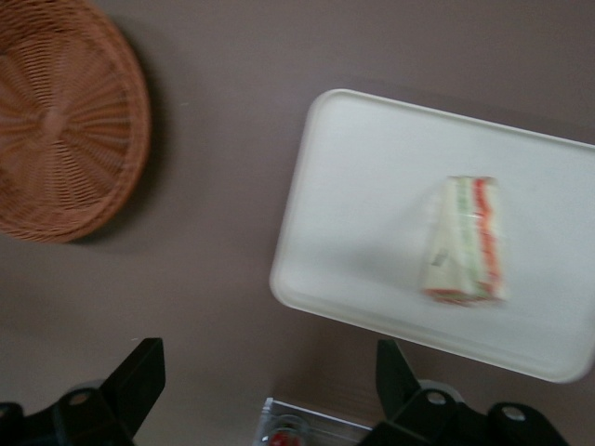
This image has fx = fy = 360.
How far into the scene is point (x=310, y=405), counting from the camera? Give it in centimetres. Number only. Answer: 47.8
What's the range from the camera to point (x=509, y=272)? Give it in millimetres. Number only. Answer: 411
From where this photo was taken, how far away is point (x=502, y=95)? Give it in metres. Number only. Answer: 0.385
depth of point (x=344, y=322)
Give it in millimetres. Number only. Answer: 452
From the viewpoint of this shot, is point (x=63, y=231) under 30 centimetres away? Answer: No.
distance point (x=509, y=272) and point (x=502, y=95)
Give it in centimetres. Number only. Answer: 19.7
